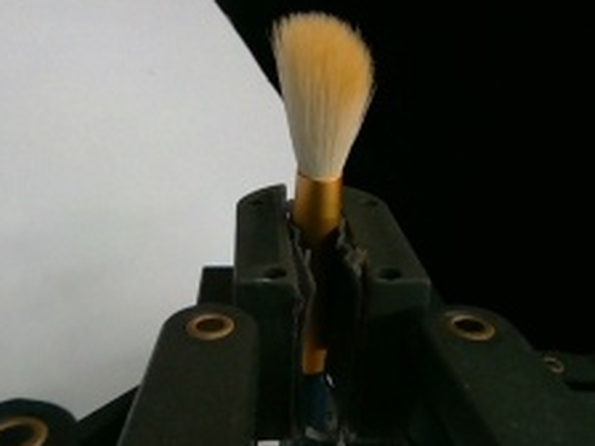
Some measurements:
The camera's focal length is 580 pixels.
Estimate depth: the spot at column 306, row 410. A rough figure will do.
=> 95 mm
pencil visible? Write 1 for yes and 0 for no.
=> 0
